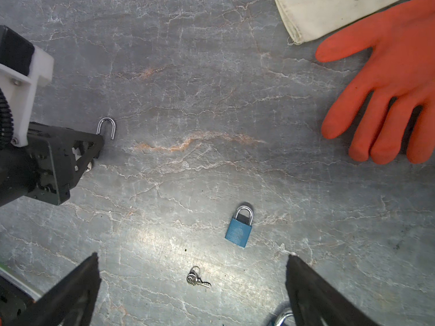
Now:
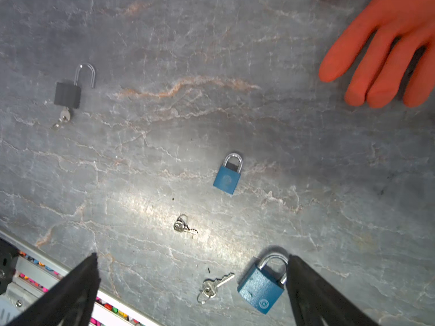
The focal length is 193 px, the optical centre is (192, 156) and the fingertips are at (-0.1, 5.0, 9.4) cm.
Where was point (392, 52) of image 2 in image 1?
[390, 113]
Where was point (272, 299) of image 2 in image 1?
out of view
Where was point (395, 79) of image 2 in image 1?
[397, 137]
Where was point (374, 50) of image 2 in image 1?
[373, 111]
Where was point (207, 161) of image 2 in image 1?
[218, 212]
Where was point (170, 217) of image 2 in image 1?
[182, 268]
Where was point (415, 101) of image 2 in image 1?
[418, 158]
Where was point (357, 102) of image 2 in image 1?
[362, 158]
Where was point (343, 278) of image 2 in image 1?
out of view
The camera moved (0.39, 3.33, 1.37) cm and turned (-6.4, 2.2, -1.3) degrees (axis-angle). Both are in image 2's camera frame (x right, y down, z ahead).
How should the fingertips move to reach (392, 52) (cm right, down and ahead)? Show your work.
Match in image 1: (390, 113)
Lens distortion: small, but non-square pixels can throw off triangulation
Depth by eye ≈ 18.0 cm
Right of the camera ≈ 18.8 cm
Down from the camera ≈ -9.1 cm
Offset = (right, down, depth) − fingertips = (18.8, -9.1, 18.0) − (-0.1, 5.0, 9.4) = (18.9, -14.1, 8.6) cm
Would closing now pinch that exact spot? no
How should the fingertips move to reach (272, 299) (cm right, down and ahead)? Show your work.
Match in image 1: out of view, so can't triangulate
Depth by eye ≈ 20.8 cm
Right of the camera ≈ 8.6 cm
Down from the camera ≈ 14.4 cm
Offset = (right, down, depth) − fingertips = (8.6, 14.4, 20.8) − (-0.1, 5.0, 9.4) = (8.7, 9.4, 11.4) cm
Would closing now pinch that exact spot? no
